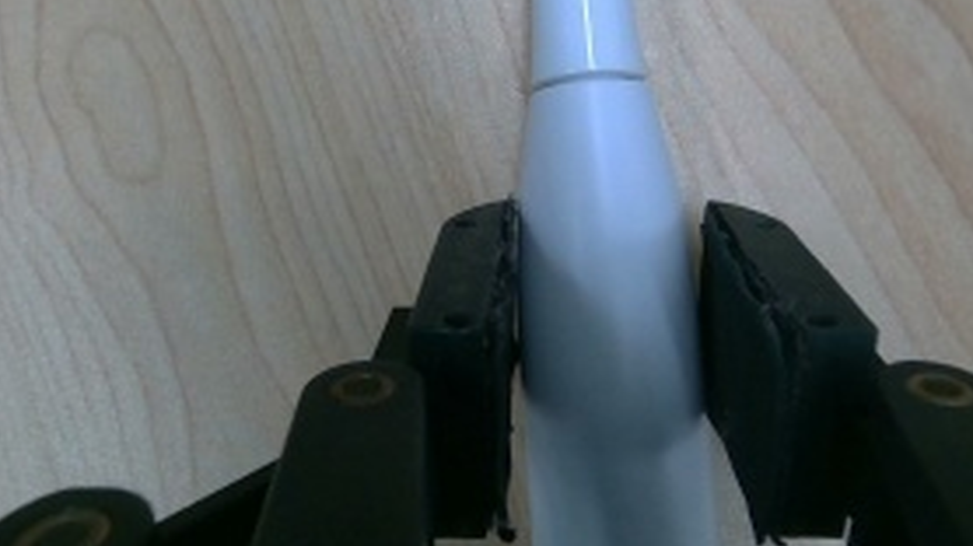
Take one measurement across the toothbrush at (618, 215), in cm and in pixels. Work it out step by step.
Physical size ≈ 1.9 cm
Opposite edges: (524, 222), (681, 211)
Size in pixels = √((681 − 524)² + (222 − 211)²) = 157 px
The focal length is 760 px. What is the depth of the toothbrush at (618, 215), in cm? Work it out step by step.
Depth = focal length × physical size / size in pixels = 760 × 1.9 / 157 = 9.2 cm
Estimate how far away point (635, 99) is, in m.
0.09
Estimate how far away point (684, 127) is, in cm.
11.6
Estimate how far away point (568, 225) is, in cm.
8.7
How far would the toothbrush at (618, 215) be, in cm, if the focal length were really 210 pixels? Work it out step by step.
Depth = focal length × physical size / size in pixels = 210 × 1.9 / 157 = 2.5 cm
